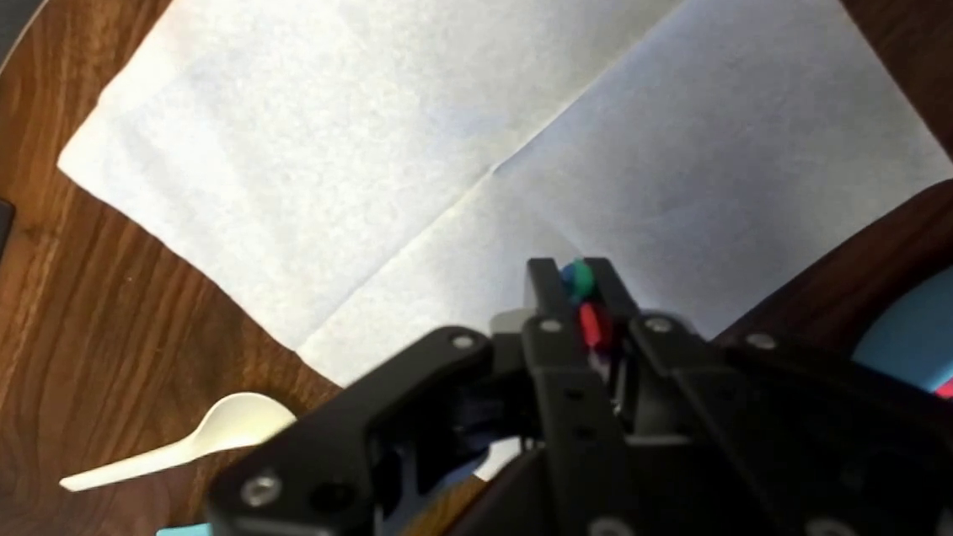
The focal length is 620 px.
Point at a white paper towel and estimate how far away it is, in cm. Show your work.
Position in the image: (316, 106)
Opposite edges: (60, 157), (949, 157)
Size in pixels = 949 − 60 = 889 px
Physical size ≈ 33.1 cm
Distance from the camera = focal length × physical size ÷ size in pixels = 620 × 33.1 ÷ 889 = 23.1 cm
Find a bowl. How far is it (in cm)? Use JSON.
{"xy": [914, 335], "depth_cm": 21.4}
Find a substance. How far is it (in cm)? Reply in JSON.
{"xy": [581, 282], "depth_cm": 16.4}
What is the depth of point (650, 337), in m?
0.123
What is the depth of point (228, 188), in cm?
24.3
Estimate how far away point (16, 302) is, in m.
0.277
